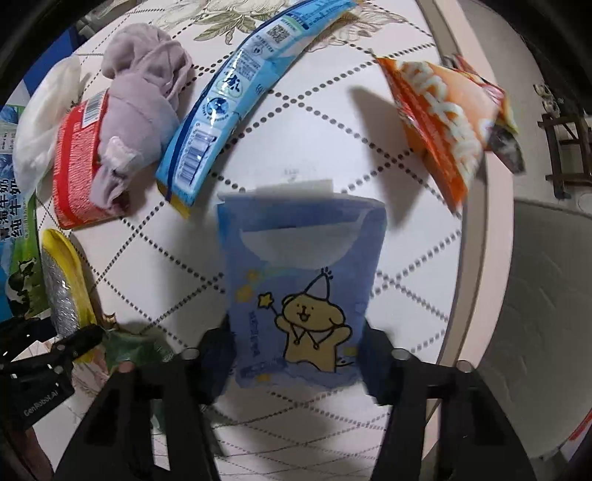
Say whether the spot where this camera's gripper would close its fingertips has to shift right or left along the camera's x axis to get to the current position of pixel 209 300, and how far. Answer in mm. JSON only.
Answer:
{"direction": "left", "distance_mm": 51}

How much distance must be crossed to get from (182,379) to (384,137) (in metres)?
0.14

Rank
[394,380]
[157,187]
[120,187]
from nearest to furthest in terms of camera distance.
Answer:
[394,380] < [120,187] < [157,187]

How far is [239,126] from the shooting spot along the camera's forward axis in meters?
0.11

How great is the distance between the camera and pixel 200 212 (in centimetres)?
11.6

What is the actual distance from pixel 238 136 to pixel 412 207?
0.10m

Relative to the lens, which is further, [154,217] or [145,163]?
[154,217]

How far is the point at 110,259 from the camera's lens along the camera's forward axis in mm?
127

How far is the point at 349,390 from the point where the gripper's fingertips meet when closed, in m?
0.07

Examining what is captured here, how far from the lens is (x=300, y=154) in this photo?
0.11 meters

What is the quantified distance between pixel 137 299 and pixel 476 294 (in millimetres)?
237

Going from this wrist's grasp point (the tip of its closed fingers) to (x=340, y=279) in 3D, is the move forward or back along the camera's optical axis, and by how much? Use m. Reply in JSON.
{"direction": "back", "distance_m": 0.044}

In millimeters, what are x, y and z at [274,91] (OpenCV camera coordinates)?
(-10, -86, 101)

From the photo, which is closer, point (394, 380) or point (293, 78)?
point (394, 380)

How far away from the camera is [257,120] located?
10.5 centimetres

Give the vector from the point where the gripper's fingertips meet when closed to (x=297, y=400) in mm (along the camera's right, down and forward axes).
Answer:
(2, 74, 12)

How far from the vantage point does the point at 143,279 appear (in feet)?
0.42

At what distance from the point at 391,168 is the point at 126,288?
0.613 ft

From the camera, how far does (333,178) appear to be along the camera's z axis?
10.9 cm

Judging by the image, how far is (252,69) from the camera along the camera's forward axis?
8.9cm

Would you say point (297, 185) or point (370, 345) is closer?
point (370, 345)

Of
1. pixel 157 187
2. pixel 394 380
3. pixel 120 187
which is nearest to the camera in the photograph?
pixel 394 380

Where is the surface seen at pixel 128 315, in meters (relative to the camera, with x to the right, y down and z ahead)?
(-0.125, 0.050, 0.135)

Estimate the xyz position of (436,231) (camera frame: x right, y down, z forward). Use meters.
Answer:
(0.081, -0.011, 0.112)

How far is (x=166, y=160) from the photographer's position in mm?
97

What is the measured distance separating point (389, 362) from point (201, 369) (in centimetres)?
7.0
